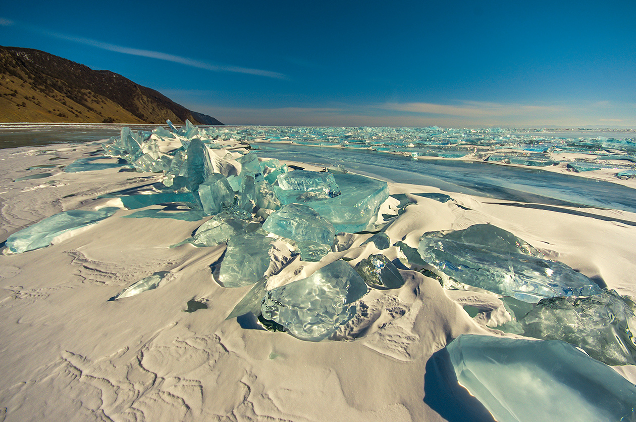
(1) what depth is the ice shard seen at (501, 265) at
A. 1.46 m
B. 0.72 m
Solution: A.
